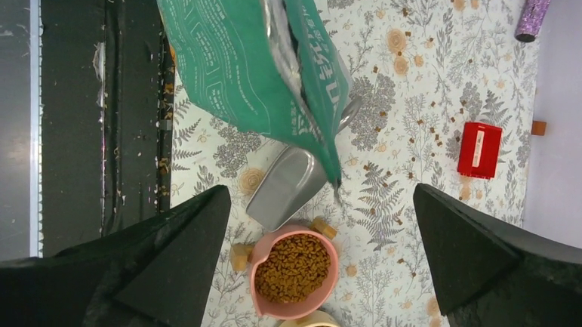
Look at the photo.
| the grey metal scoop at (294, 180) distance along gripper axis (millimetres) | 193 |
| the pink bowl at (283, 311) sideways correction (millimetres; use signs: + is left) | +55 |
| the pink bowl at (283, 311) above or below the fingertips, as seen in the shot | below |
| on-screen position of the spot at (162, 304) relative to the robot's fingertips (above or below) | below |
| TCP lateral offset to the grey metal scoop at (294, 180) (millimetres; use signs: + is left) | +41 |
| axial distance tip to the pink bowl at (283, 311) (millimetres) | 36 |
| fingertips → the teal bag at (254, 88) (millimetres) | 64 |
